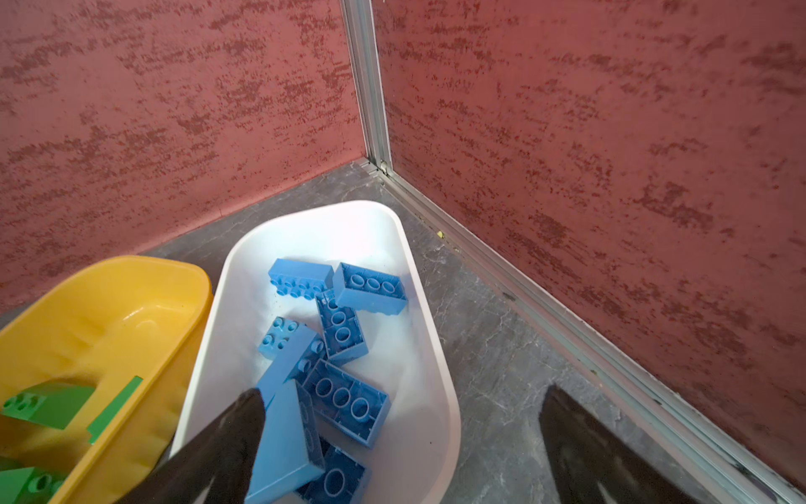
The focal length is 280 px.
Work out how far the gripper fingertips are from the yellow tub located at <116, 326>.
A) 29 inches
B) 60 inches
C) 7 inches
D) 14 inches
D) 14 inches
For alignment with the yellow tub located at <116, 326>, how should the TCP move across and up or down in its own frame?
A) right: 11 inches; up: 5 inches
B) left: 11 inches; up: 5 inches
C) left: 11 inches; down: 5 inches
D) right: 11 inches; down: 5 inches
C) left: 11 inches; down: 5 inches
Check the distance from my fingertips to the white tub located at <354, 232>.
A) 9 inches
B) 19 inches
A) 9 inches
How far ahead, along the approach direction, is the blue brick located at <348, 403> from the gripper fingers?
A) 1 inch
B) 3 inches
B) 3 inches
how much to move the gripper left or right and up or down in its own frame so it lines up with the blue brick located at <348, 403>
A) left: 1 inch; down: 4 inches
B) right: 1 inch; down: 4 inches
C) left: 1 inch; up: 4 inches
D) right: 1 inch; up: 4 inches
A) left: 1 inch; down: 4 inches
